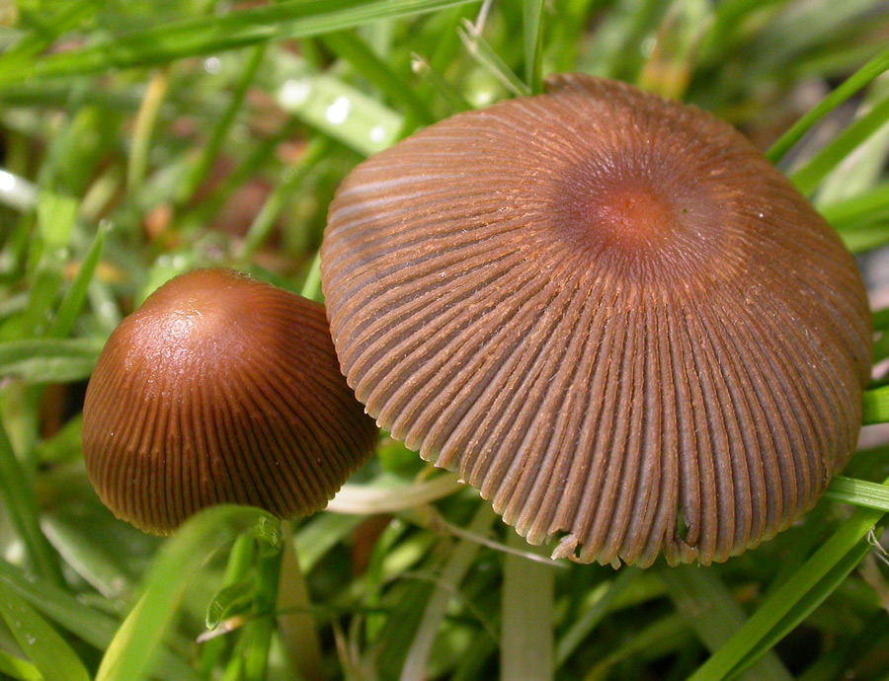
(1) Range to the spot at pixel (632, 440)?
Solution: 5.3 cm
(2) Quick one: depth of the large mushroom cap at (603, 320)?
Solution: 5.4 cm
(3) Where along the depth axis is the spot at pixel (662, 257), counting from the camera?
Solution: 5.5 cm
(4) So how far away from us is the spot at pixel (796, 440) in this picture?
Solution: 5.4 cm
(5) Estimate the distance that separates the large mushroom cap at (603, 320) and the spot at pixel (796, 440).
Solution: 1.0 cm
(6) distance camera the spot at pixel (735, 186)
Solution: 5.9 cm
